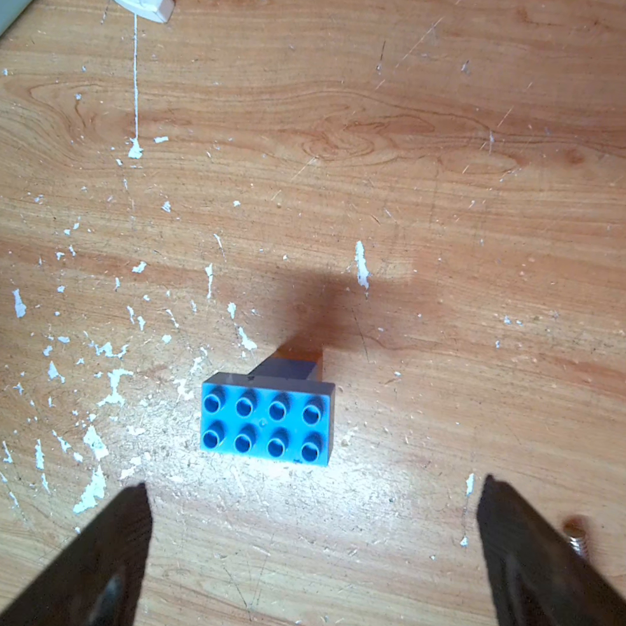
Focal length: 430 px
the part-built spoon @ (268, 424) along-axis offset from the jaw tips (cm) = 8.8
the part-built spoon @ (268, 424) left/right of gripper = left
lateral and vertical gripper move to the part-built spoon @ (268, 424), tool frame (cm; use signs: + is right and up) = [-2.4, -6.7]
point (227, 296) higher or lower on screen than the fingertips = higher
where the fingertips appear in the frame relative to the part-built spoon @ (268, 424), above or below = below
